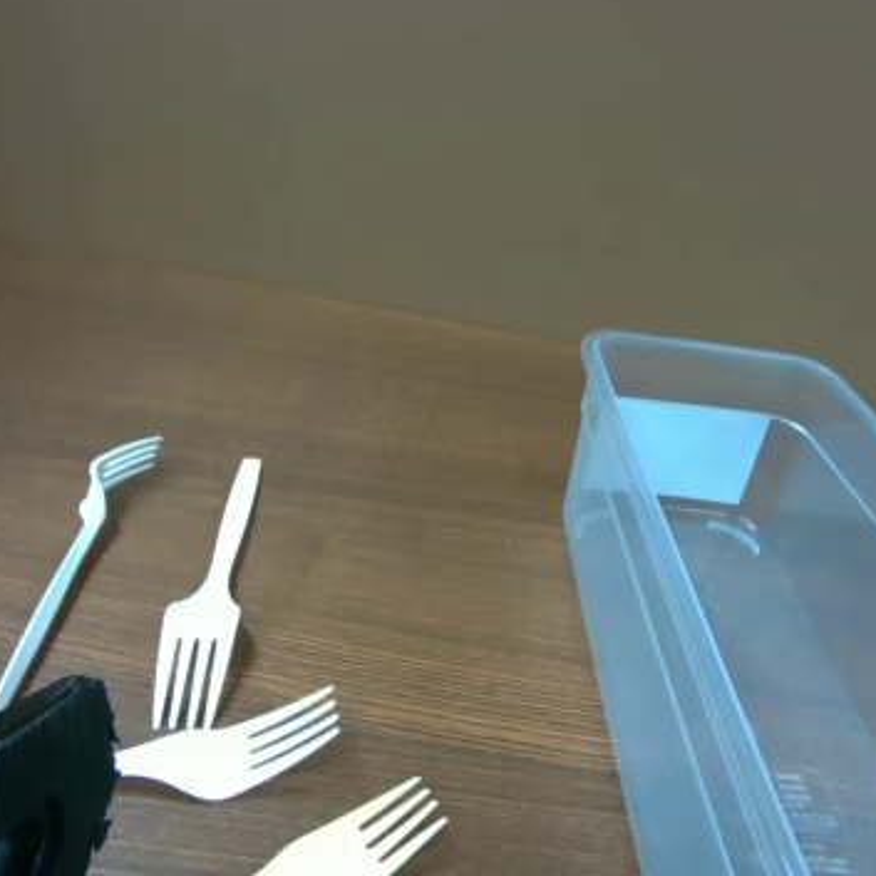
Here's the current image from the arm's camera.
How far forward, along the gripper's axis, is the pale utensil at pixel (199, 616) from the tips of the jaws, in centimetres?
18.2 centimetres
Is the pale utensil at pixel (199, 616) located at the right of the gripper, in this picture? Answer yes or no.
No
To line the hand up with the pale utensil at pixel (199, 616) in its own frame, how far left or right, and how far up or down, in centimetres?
Left by 11.9 centimetres / down by 13.3 centimetres
